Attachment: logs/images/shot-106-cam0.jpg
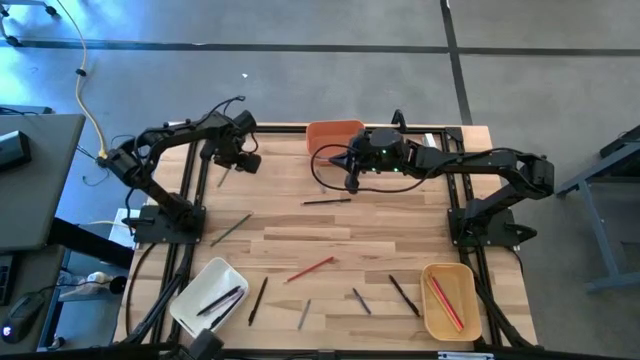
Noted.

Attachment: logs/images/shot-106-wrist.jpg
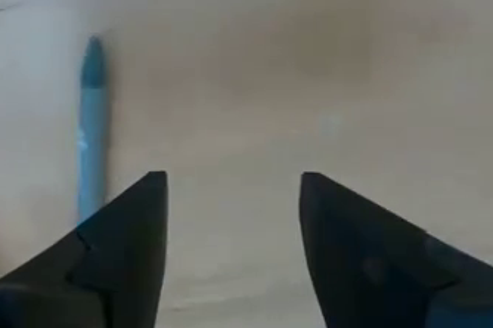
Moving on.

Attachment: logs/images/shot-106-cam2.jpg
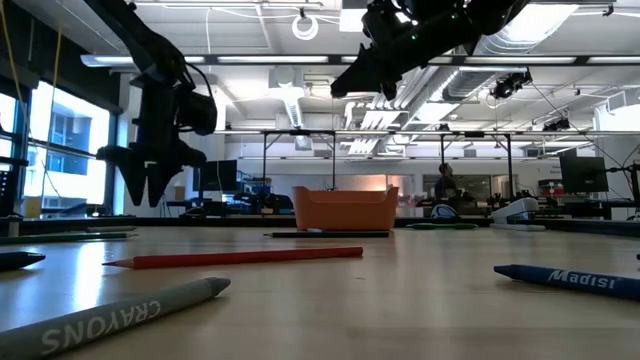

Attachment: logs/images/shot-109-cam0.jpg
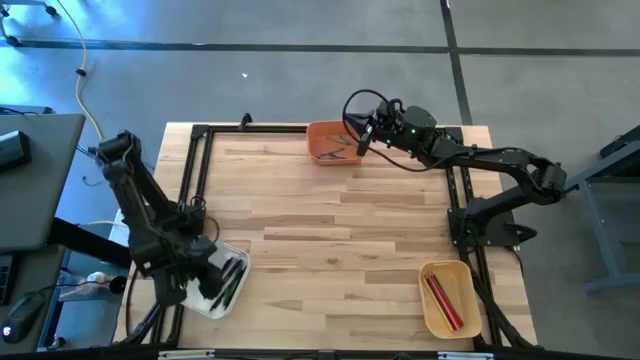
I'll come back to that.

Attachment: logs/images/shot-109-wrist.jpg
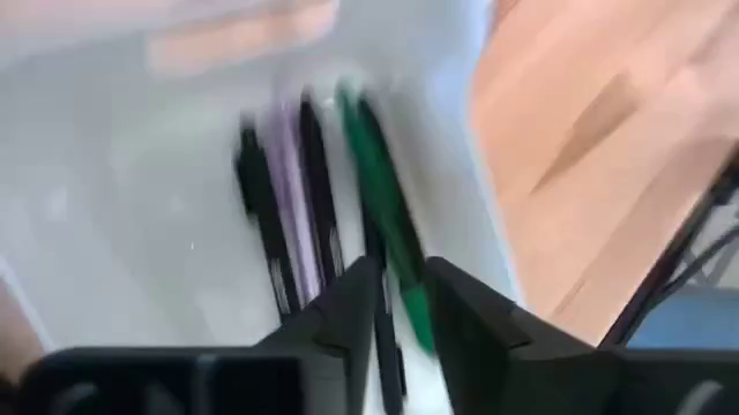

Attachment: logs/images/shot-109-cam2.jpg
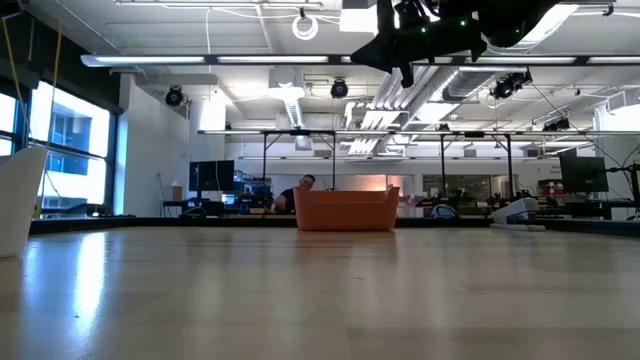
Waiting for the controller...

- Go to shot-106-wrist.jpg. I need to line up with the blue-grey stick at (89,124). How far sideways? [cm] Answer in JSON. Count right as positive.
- {"right_cm": -4.5}
